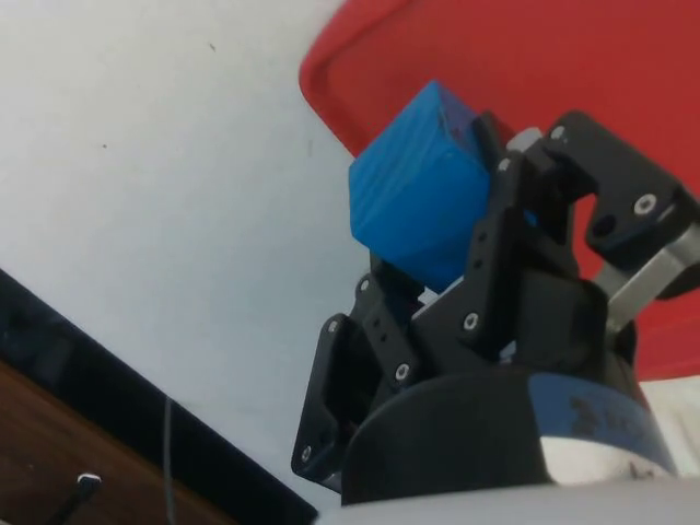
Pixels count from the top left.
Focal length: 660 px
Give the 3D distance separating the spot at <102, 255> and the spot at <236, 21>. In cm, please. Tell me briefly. Straight line: 24.0cm.
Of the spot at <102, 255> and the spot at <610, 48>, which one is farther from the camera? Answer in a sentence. My answer is the spot at <102, 255>.
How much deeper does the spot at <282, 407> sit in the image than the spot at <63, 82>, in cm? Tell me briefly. About 25.7cm further away.
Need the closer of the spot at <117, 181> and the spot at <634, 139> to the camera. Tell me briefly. the spot at <634, 139>
